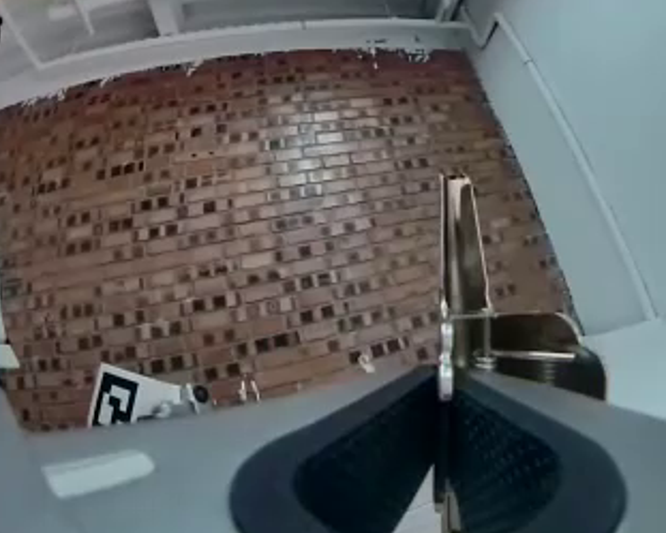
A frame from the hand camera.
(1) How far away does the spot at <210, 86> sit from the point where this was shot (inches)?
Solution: 56.2 inches
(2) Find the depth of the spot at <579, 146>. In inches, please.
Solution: 37.2 inches
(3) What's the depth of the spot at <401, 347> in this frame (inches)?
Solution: 46.8 inches
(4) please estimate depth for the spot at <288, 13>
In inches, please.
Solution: 65.0 inches
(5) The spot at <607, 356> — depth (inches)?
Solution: 30.4 inches
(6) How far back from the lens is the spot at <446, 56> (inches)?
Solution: 59.7 inches
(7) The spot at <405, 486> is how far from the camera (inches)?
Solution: 3.6 inches
